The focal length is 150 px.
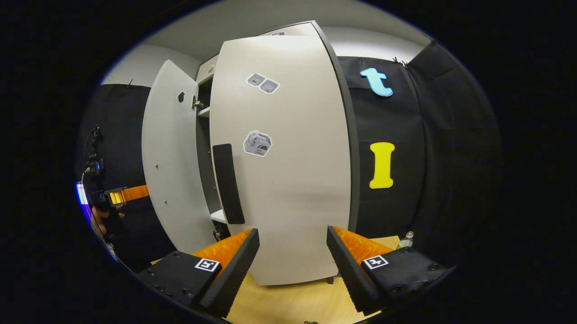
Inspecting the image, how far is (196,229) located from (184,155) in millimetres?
298

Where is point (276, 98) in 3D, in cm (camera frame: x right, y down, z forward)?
(-2.9, -16.0, 26.9)

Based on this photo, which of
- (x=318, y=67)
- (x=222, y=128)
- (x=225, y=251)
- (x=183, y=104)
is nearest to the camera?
(x=225, y=251)

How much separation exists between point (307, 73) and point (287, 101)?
92 millimetres

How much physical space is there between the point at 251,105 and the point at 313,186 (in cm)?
23.9

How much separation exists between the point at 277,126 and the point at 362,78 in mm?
802

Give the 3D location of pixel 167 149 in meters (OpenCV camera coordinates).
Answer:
(-0.391, -0.059, 0.331)

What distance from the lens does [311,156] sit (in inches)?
10.68

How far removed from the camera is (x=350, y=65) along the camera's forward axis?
0.658m

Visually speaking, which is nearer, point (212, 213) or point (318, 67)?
point (318, 67)

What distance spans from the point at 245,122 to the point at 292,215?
0.254m

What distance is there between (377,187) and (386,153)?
0.731 ft

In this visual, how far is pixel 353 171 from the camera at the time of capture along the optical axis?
26.2 centimetres

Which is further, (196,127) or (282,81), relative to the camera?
(196,127)

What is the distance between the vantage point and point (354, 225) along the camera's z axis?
10.72 inches

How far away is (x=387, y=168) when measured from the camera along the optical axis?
0.671 metres

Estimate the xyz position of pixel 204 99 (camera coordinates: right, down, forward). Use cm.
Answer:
(-36.2, -31.9, 46.7)

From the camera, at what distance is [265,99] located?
10.78 inches

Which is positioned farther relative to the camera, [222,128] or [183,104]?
[183,104]

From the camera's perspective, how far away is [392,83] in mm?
569

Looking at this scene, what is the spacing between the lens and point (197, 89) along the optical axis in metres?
0.418

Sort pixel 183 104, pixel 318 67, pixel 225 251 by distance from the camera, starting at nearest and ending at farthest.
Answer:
pixel 225 251, pixel 318 67, pixel 183 104

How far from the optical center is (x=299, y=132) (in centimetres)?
27.0
